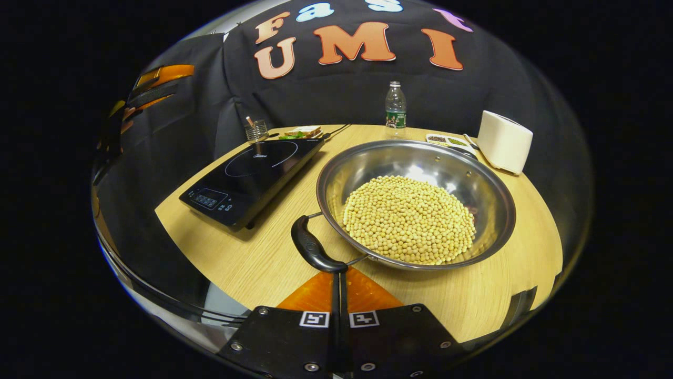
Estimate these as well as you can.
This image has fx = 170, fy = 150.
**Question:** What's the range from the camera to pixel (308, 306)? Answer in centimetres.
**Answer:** 8.1 cm

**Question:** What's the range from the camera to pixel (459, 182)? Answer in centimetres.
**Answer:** 24.9 cm

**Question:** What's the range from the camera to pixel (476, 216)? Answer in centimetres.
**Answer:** 19.7 cm

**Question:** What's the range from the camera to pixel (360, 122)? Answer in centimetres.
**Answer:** 74.5 cm

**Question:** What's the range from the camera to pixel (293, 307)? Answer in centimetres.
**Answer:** 7.9 cm

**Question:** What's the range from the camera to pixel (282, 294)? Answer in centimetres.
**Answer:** 16.1 cm

